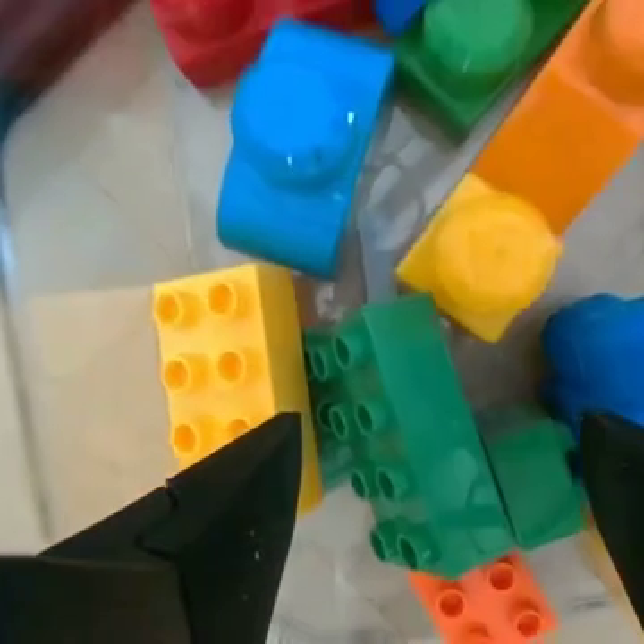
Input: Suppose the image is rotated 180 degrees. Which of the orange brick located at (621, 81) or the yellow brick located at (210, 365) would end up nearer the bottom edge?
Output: the orange brick
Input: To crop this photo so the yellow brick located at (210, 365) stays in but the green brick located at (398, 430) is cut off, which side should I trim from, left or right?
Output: right
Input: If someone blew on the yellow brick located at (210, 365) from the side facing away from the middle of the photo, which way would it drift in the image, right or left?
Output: right
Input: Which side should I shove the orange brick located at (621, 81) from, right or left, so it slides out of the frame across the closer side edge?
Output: left
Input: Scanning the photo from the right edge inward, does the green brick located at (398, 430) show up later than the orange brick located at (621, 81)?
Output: yes
